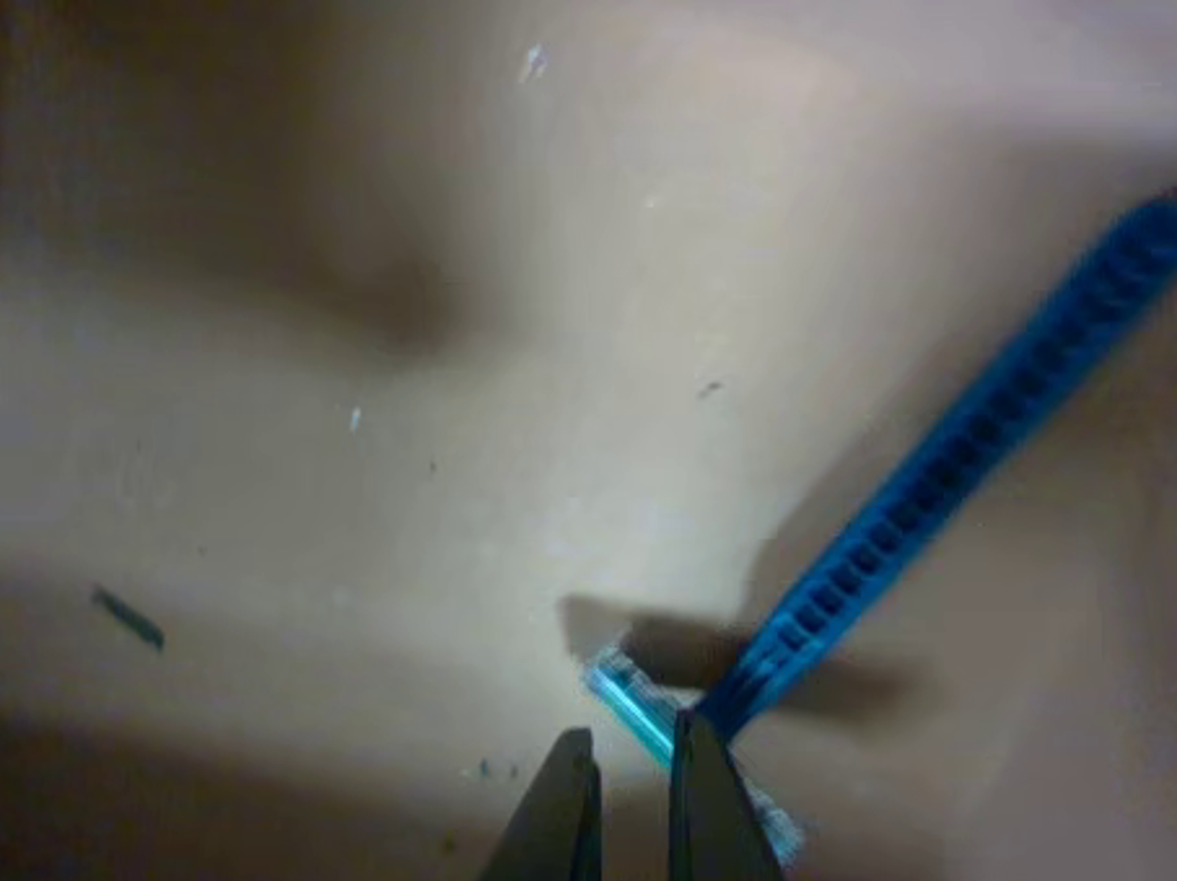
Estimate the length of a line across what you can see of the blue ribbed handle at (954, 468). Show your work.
True size: about 1.1 cm
Opposite edges: (923, 440), (973, 485)
Apparent size = sqrt((973 - 923)^2 + (485 - 440)^2) = 67 px
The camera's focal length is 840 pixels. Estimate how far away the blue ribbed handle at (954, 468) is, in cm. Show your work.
Distance = focal length * true size / apparent size = 840 * 1.1 / 67 = 13.8 cm
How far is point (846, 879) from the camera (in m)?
0.17
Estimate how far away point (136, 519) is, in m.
0.14
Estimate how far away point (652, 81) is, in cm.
12.2
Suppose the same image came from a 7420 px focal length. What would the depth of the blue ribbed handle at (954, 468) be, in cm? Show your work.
Distance = focal length * true size / apparent size = 7420 * 1.1 / 67 = 121.8 cm
